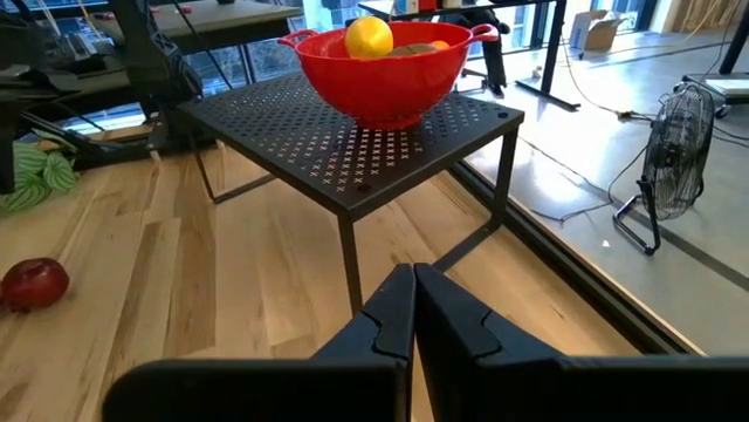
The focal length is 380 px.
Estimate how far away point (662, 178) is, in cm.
150.8
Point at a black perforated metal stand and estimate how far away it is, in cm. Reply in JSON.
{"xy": [349, 164], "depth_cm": 29.3}
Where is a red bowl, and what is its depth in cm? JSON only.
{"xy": [383, 89], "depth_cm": 28.6}
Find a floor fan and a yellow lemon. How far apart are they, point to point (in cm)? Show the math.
Floor fan: at (672, 185), depth ≈ 156.0 cm
Yellow lemon: at (368, 34), depth ≈ 32.3 cm
Difference across the image ≈ 121.8 cm
Depth difference = 156.0 - 32.3 = 123.7 cm
Total distance = √(difference across the image² + depth difference²) = √(121.8² + 123.7²) = 173.6 cm
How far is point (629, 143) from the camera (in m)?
2.367
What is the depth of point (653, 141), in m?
1.514
